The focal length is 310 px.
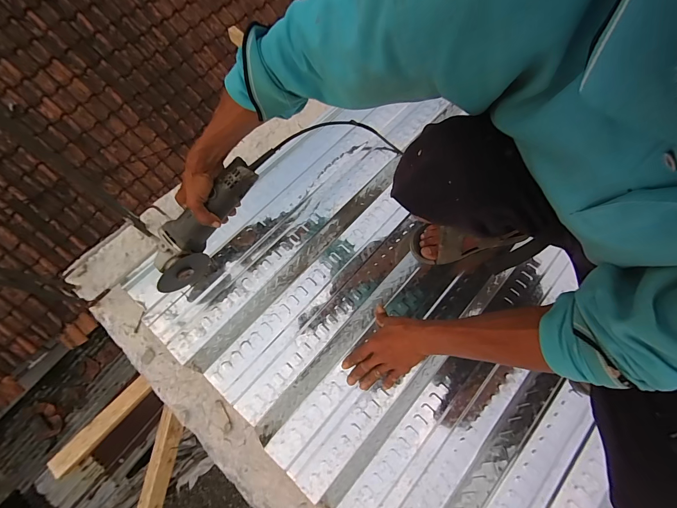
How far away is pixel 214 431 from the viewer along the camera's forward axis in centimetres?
60.0

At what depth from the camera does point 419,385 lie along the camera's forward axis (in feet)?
2.037

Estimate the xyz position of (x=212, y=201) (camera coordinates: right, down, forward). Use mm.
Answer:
(-217, -91, 529)

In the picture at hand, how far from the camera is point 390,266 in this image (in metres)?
0.716

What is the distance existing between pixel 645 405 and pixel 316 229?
54.1cm

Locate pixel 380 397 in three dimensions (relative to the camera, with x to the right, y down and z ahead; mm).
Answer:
(80, 272, 581)

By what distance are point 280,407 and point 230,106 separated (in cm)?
53.8

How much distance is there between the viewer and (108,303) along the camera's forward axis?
2.213 feet

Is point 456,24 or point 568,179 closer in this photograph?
point 456,24

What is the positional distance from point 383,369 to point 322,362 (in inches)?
5.16

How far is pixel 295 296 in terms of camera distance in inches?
26.12

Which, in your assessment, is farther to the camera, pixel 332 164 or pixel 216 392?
pixel 332 164

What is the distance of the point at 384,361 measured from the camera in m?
0.548

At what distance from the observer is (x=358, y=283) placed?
2.247 ft

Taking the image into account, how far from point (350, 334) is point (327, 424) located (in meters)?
0.168

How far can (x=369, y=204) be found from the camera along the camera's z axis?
28.94 inches

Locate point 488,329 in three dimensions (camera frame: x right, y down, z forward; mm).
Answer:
(193, 97, 397)

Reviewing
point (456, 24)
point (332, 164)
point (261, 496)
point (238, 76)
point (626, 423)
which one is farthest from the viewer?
point (332, 164)

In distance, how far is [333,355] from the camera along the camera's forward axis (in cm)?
61.8

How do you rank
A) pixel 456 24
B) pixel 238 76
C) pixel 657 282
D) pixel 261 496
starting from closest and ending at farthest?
pixel 456 24 → pixel 657 282 → pixel 238 76 → pixel 261 496

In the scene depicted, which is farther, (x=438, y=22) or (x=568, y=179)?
(x=568, y=179)

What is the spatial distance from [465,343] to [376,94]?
13.34 inches

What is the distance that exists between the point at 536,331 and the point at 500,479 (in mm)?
371
